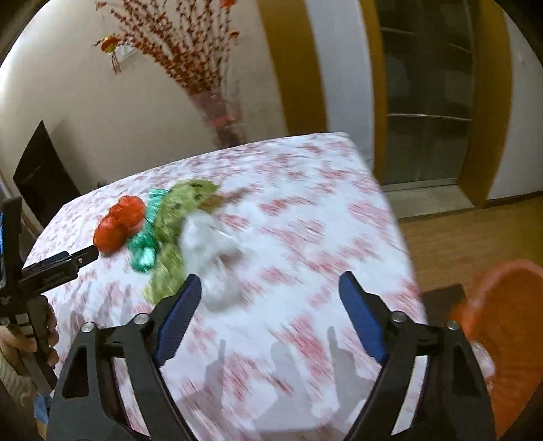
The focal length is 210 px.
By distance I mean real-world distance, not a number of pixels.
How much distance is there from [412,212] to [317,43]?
1.092 metres

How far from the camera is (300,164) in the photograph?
325 mm

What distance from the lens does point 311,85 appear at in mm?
630

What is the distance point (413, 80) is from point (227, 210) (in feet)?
3.986

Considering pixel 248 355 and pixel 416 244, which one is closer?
pixel 248 355

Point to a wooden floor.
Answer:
[475,231]

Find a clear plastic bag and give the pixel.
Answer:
(214, 248)

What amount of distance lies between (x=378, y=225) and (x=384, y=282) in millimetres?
70

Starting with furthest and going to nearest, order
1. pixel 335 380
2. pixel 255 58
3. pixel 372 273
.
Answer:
pixel 255 58 → pixel 372 273 → pixel 335 380

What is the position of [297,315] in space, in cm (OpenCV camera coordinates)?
(2.2, 7.8, 15.9)

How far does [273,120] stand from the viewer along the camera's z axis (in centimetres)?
74.8

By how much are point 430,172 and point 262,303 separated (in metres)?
1.541

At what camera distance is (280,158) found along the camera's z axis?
35.6cm

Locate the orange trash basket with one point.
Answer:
[506,332]

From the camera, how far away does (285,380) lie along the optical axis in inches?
4.78

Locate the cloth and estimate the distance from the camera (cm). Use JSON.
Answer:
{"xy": [305, 210], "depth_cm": 24.7}

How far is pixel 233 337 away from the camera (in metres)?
0.154

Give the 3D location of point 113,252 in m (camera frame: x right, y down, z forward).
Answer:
(-0.259, 0.052, 0.272)

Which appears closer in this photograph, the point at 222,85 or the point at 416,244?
the point at 222,85

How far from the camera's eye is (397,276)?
0.523 ft

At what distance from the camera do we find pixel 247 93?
0.674 m
